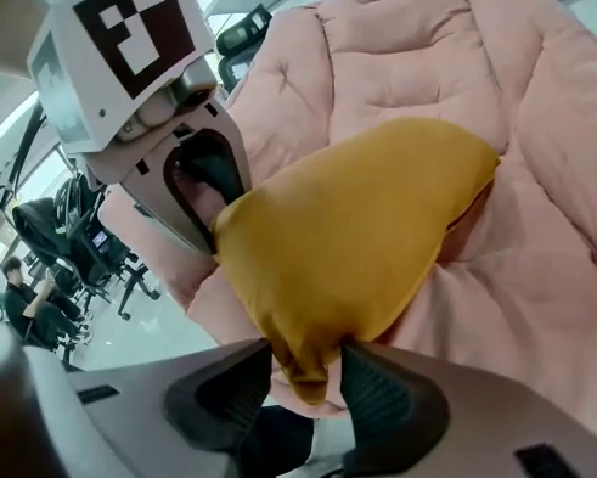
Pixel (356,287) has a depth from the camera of 100 mm.
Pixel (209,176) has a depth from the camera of 167 mm.
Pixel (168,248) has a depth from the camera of 173 mm.
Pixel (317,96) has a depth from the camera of 344 mm.
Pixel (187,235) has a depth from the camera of 127 mm.
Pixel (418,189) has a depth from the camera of 122 mm.
